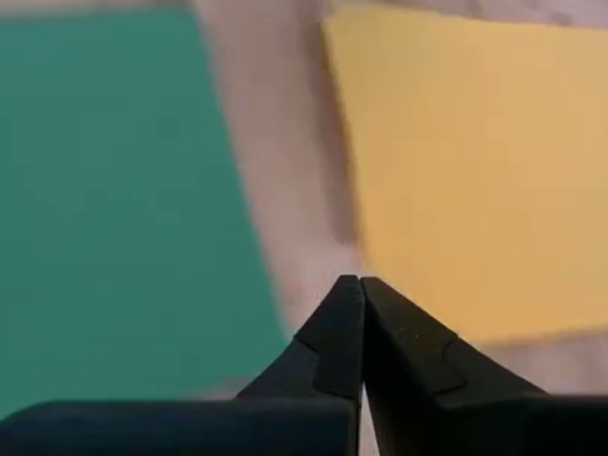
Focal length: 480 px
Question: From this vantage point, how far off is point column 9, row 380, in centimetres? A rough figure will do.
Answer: 21

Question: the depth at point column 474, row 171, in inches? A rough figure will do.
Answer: 12

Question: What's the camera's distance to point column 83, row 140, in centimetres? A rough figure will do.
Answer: 26

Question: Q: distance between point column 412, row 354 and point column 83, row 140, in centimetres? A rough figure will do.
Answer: 24

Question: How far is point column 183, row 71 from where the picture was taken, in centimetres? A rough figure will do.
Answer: 29

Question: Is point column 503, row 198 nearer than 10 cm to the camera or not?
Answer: no

